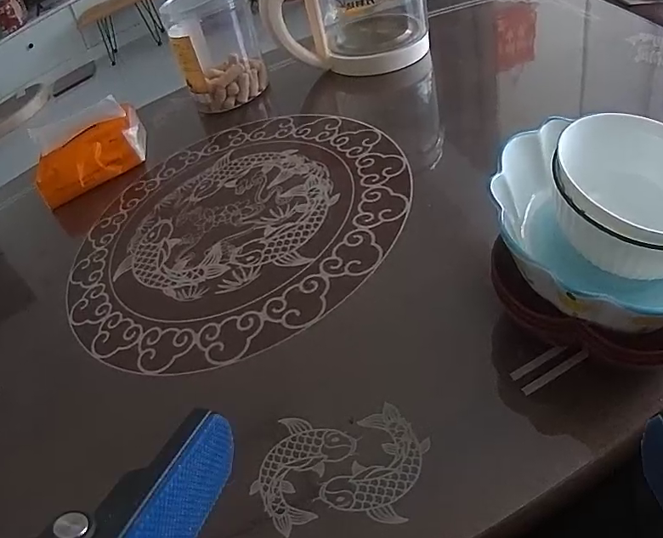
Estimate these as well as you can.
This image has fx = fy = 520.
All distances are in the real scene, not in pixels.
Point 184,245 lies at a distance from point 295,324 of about 162 mm.
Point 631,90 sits 504 mm from the camera.
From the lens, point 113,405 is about 383 mm away.
